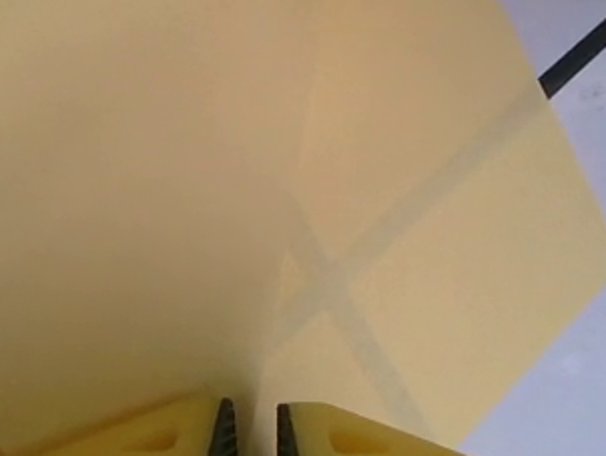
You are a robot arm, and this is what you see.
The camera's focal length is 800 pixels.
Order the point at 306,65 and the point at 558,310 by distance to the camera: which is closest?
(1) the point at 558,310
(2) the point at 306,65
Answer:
(2)
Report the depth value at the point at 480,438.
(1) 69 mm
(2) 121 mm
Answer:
(2)
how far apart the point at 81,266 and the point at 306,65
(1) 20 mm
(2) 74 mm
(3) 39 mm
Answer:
(3)
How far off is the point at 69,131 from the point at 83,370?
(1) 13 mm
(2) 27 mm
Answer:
(2)
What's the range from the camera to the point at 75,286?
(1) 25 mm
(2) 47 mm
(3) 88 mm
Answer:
(3)
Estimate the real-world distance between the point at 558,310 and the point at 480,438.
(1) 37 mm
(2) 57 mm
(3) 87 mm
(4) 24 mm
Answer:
(4)
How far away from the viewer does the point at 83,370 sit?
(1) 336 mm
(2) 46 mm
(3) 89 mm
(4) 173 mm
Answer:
(3)
